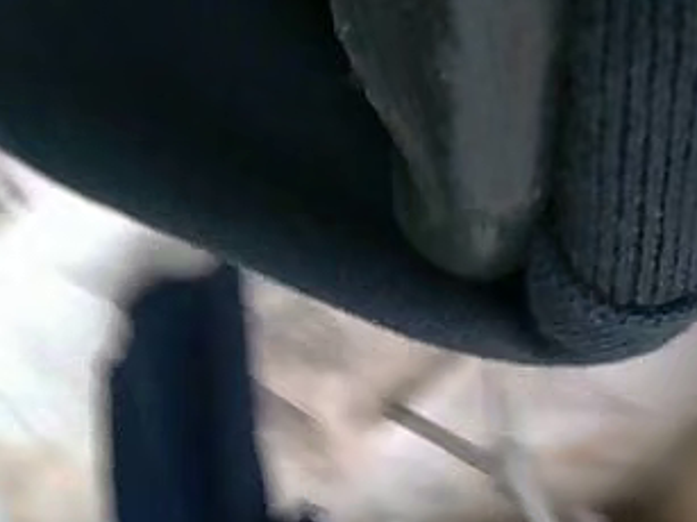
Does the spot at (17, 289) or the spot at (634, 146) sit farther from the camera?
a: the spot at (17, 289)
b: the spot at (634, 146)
a: the spot at (17, 289)
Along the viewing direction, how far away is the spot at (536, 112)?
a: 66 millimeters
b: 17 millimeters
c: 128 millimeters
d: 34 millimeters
a: 66 millimeters
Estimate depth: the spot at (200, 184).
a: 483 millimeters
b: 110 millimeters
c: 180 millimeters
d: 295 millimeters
b: 110 millimeters
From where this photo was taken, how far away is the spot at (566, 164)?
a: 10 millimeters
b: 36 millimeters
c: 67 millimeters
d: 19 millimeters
c: 67 millimeters
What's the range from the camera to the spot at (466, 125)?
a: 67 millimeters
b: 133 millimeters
a: 67 millimeters
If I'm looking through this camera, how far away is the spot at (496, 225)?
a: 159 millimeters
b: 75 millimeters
b: 75 millimeters
